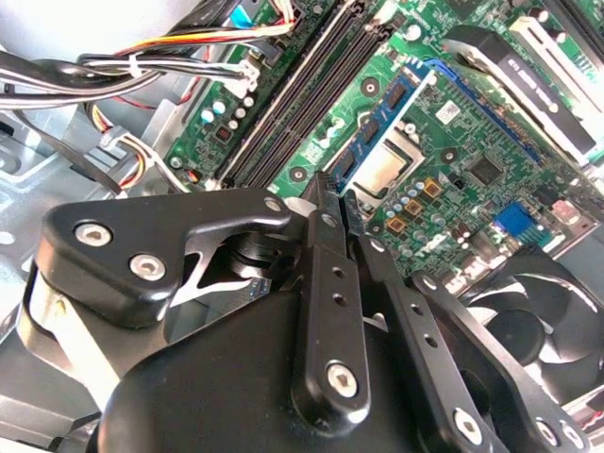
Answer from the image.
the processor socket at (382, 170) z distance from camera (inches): 10
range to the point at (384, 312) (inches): 4
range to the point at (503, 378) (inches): 4
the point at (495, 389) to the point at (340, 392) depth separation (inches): 1
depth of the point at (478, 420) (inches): 3
